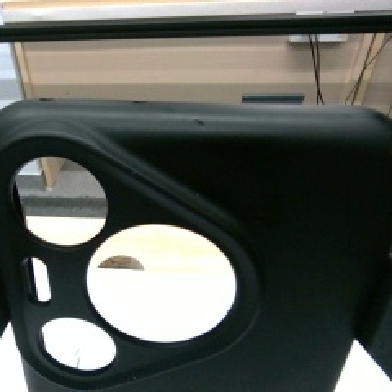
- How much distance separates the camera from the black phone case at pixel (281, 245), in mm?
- 76 mm.
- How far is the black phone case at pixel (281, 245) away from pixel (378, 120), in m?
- 0.029 m.
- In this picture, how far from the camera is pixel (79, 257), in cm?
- 7.3 cm.
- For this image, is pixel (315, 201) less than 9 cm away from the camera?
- Yes.
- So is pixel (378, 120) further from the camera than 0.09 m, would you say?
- No.
